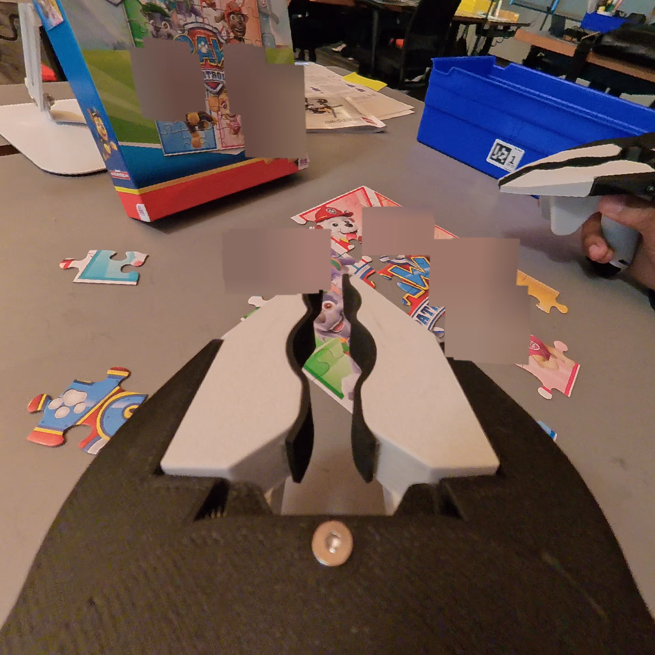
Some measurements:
Q: Work out how far the point at column 252, row 472 is from the camera's viewpoint. Report lengths in inches. Digits only.
A: 2.6
Q: What's the depth to the point at column 578, row 116 in inches? Digits only.
A: 14.0
Q: Please identify which of the point at column 624, row 242 and the point at column 631, row 532 is nearest the camera.
A: point at column 631, row 532
Q: Checking: how far is the point at column 364, row 398 from my camera right now in inches? Digits only.
A: 3.1
Q: What depth does the camera see the point at column 590, row 37 at in inches? Digits only.
A: 45.2
